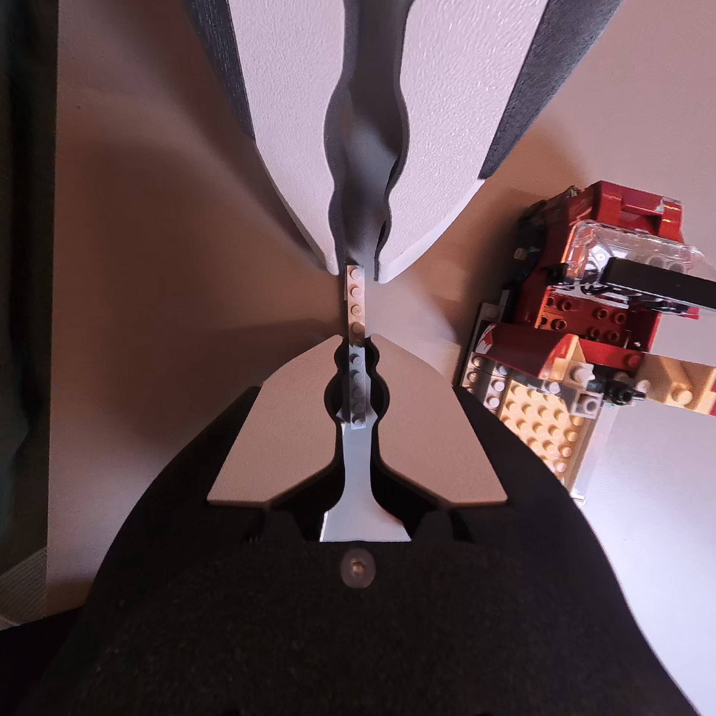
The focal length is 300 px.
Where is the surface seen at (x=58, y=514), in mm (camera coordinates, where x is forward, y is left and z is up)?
(159, 159, -83)

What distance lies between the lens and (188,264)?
5.50 inches

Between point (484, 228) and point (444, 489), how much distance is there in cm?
12.6

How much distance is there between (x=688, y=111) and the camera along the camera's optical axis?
0.449ft

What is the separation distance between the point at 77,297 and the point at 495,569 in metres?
0.19

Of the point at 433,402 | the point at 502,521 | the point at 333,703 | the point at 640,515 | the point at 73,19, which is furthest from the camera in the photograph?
the point at 640,515

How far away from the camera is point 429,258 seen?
0.14 metres

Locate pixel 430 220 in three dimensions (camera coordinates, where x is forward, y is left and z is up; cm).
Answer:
(9.6, -2.3, 4.4)

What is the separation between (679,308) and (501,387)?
68 mm

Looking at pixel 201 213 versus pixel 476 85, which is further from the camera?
pixel 201 213

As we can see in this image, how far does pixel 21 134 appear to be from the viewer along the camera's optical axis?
12.5cm

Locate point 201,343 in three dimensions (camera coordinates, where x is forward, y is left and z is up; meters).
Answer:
(0.147, 0.076, 0.007)

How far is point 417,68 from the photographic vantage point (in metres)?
0.07

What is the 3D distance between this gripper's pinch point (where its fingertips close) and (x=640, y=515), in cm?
19.7

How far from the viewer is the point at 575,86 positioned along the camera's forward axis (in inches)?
5.24

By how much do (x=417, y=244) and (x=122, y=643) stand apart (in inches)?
4.52

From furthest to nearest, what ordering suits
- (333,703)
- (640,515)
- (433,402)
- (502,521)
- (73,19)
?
(640,515) → (73,19) → (433,402) → (502,521) → (333,703)

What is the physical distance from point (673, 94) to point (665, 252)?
0.09 metres

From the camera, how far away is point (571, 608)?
0.04m

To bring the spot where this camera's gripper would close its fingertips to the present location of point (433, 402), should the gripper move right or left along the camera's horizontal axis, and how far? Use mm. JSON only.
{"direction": "right", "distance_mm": 23}

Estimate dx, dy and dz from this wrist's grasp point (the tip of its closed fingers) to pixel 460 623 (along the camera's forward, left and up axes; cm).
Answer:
(-10.1, -1.5, -4.7)

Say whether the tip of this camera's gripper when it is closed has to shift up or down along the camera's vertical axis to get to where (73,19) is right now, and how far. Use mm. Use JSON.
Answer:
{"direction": "up", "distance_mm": 127}

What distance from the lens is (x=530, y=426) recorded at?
5.59 inches

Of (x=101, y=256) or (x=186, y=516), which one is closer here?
(x=186, y=516)

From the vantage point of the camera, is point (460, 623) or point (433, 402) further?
point (433, 402)

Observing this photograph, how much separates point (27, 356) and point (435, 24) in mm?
201

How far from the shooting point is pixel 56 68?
12.5cm
